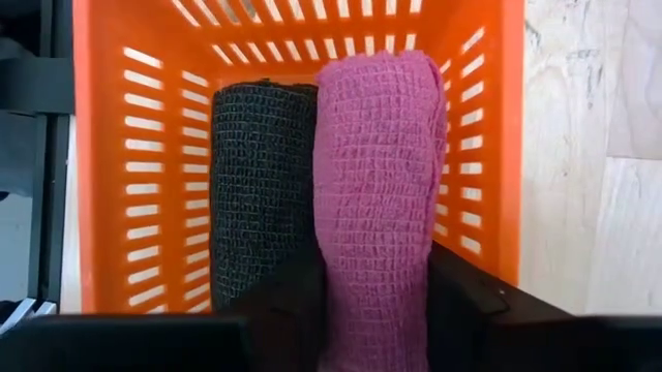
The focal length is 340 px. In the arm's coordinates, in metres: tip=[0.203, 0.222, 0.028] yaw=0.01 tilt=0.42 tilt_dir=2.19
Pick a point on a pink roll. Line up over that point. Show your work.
Pink roll: at (378, 177)
Going straight down, the gripper lands at: (364, 245)
Offset right in the picture ≈ 0.007 m
Offset up in the picture ≈ 0.022 m
Picture right, in the arm's axes = (cos(yaw), sin(yaw)) = (cos(0.01), sin(0.01)) = (1.000, 0.010)
Picture up, in the arm's axes = (-sin(yaw), cos(yaw)) = (-0.010, 1.000)
Move = offset right · picture right + offset up · picture up = 0.007 · (1.000, 0.010) + 0.022 · (-0.010, 1.000) = (0.007, 0.022) m
Target = tip + move = (0.203, 0.222) + (0.007, 0.022) = (0.210, 0.244) m
Distance to move = √(0.007² + 0.022²) = 0.023 m
Lined up already (within 0.02 m)? 0.023 ≥ 0.02, so no
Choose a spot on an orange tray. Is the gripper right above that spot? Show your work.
Orange tray: at (99, 155)
Going straight down, the gripper lands at: (364, 245)
Offset right in the picture ≈ -0.066 m
Offset up in the picture ≈ 0.028 m
Picture right, in the arm's axes = (cos(yaw), sin(yaw)) = (cos(0.01), sin(0.01)) = (1.000, 0.010)
Picture up, in the arm's axes = (-sin(yaw), cos(yaw)) = (-0.010, 1.000)
Move = offset right · picture right + offset up · picture up = -0.066 · (1.000, 0.010) + 0.028 · (-0.010, 1.000) = (-0.066, 0.027) m
Target = tip + move = (0.203, 0.222) + (-0.066, 0.027) = (0.137, 0.249) m
Distance to move = √((-0.066)² + 0.027²) = 0.071 m
Lined up (within 0.02 m)? 0.071 ≥ 0.02, so no
